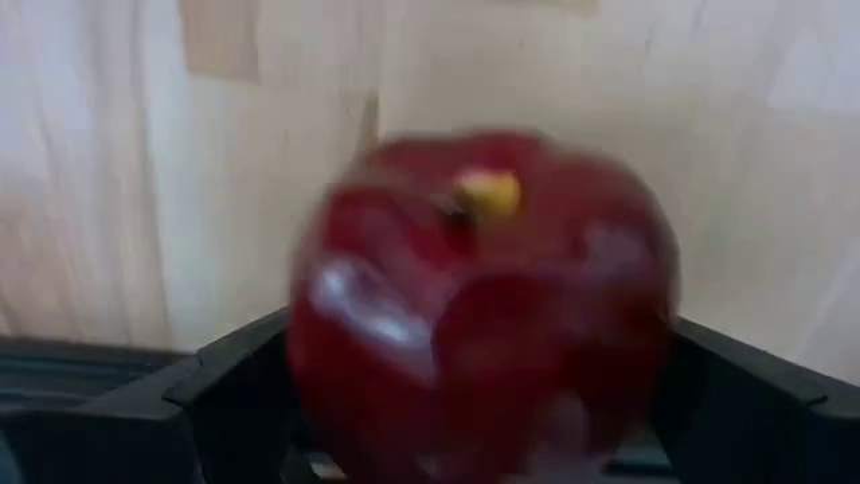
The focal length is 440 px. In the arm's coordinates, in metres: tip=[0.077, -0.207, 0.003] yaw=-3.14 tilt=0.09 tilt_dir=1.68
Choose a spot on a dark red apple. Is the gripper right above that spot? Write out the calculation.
Dark red apple: pixel (484, 303)
Spot straight below the gripper: (472, 321)
Gap right in the picture ≈ -0.003 m
Gap up in the picture ≈ 0.029 m
Picture right, in the arm's axes = (cos(yaw), sin(yaw)) = (cos(-3.14), sin(-3.14)) = (-1.000, -0.002)
Picture up, in the arm's axes = (-sin(yaw), cos(yaw)) = (0.002, -1.000)
Move = gap right × picture right + gap up × picture up = -0.003 × (-1.000, -0.002) + 0.029 × (0.002, -1.000) = (0.003, -0.029) m
Goal = tip + move = (0.077, -0.207) + (0.003, -0.029) = (0.080, -0.236) m
Length of the move = √(0.003² + (-0.029)²) = 0.029 m
Lined up (within 0.02 m)? 0.029 ≥ 0.02, so no
